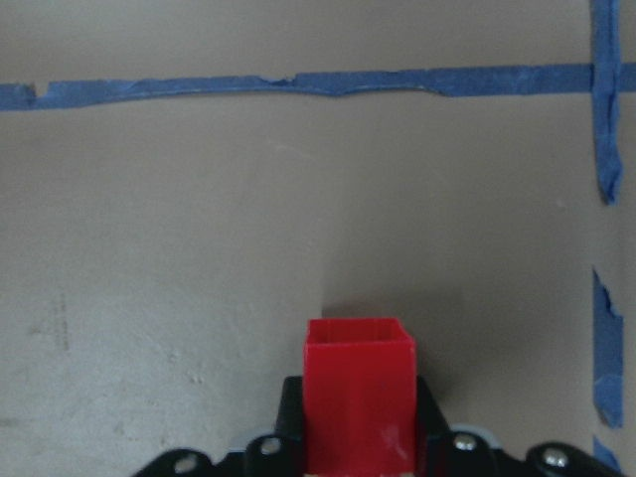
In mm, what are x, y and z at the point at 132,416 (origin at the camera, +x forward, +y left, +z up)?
(169, 69, -65)

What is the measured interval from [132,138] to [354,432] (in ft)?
0.41

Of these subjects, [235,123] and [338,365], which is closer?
[338,365]

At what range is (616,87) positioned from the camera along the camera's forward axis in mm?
155

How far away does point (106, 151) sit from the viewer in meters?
0.17

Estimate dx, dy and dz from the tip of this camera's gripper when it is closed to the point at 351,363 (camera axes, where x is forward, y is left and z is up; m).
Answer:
(-0.030, 0.003, 0.023)

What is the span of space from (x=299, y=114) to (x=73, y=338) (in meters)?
0.12

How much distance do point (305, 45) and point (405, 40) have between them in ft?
0.11

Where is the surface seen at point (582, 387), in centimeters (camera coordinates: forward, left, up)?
(16.0, -9.2, -5.1)

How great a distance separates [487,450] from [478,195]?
0.276ft

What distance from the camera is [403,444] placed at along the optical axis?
0.424 ft

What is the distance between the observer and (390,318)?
0.15 metres

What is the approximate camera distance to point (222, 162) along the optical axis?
164 millimetres

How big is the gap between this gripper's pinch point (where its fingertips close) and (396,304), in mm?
38

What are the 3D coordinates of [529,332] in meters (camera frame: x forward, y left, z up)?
(0.160, -0.073, -0.032)

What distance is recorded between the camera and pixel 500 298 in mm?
161

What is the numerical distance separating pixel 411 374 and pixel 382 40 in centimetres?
11.1

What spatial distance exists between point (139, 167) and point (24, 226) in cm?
4.9

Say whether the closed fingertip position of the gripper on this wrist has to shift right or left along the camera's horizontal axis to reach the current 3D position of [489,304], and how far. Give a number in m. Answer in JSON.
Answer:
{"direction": "right", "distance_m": 0.047}

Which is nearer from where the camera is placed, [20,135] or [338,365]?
[338,365]

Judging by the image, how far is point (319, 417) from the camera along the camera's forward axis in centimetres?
12.9

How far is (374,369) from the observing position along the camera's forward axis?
0.427 ft

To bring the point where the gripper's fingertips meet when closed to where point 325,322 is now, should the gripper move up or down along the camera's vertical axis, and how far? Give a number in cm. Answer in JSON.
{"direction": "up", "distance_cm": 3.0}

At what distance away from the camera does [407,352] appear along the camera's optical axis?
5.14 inches
